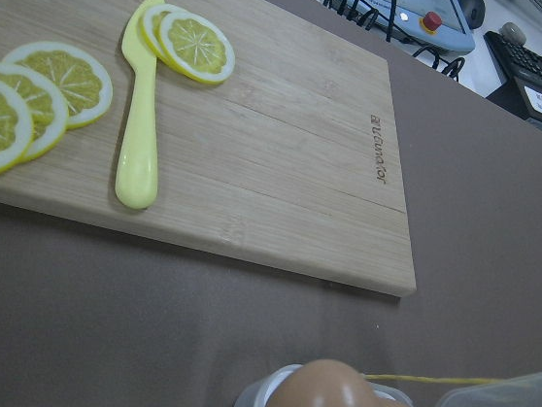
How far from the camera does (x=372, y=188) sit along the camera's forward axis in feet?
1.131

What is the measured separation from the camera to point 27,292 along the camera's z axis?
22.0 centimetres

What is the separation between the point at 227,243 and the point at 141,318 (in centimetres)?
6.2

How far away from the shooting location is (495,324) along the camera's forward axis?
1.205 ft

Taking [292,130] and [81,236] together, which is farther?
[292,130]

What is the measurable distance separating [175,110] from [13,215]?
0.111 m

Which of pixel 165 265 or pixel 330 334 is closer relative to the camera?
pixel 165 265

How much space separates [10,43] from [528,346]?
437mm

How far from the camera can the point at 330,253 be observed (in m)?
0.298

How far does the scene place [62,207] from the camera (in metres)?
0.233

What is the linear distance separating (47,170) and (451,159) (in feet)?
1.189

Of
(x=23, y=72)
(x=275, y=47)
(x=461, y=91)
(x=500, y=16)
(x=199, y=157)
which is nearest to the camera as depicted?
(x=23, y=72)

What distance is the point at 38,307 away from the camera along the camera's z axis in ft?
0.721

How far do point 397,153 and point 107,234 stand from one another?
243 mm

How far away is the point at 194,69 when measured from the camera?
0.986ft

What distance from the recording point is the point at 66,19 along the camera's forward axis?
0.281m

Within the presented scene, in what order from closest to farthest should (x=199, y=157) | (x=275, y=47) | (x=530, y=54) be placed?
(x=199, y=157)
(x=275, y=47)
(x=530, y=54)

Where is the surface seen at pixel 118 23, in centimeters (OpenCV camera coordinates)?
(-10.1, -11.8, 30.0)

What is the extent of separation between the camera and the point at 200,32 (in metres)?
0.319

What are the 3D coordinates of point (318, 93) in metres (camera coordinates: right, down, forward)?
(0.038, -0.089, 0.366)

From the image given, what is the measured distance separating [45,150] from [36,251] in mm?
51

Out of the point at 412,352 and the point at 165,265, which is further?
the point at 412,352

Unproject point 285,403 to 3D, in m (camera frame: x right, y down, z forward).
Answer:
(0.005, 0.074, 0.167)
